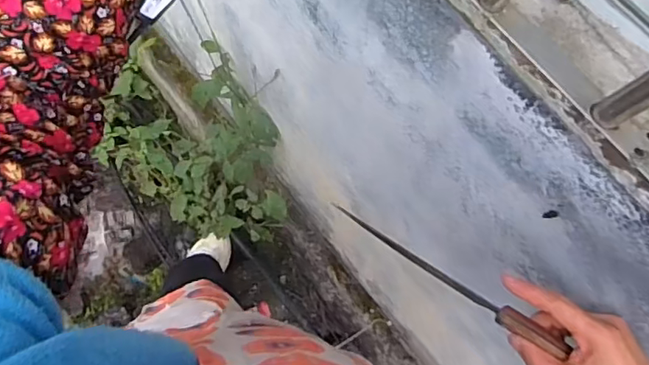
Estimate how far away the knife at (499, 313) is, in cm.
51.0
